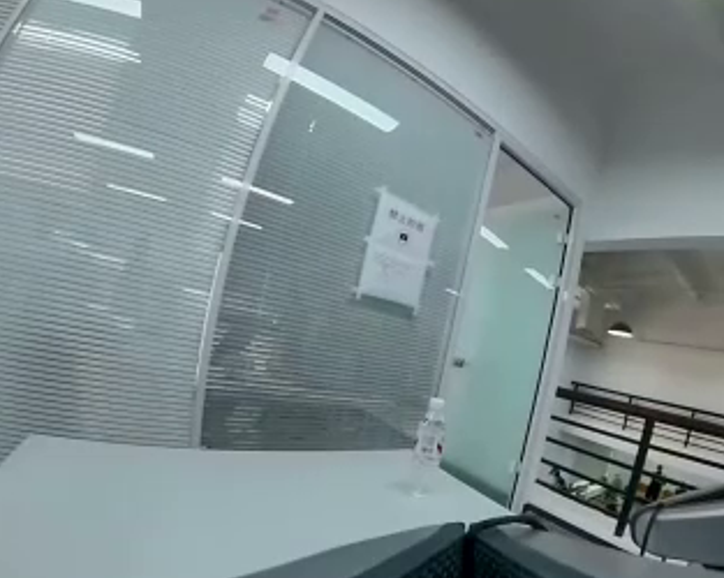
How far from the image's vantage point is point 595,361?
470.0 centimetres

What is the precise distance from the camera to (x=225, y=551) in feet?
1.379

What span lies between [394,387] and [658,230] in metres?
1.961

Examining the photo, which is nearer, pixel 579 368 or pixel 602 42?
pixel 602 42

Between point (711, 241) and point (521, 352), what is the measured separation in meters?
1.439

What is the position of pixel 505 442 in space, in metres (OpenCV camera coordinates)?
(0.925, 1.025, 2.037)

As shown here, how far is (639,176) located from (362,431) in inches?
98.14

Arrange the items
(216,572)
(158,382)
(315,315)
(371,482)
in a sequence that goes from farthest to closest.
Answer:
(315,315)
(158,382)
(371,482)
(216,572)

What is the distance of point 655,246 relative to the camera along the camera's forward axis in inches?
72.46

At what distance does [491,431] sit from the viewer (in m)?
2.001

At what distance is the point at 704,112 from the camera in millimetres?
1620

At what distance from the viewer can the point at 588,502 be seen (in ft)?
6.525

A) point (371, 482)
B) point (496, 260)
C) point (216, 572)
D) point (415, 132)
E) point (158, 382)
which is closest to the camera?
point (216, 572)

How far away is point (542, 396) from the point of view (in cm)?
207.7

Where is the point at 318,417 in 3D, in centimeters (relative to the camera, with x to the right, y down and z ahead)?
(-19.7, 52.0, 141.5)

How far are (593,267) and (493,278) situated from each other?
10.432 feet

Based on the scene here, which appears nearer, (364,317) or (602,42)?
(364,317)

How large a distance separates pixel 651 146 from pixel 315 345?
8.512 ft

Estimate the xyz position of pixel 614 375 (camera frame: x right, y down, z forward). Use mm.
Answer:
(3916, 1276, 4413)

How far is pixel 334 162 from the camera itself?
1.474 meters

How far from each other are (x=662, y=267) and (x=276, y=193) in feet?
16.574

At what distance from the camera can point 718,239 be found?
55.27 inches

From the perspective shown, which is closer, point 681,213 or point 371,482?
point 371,482
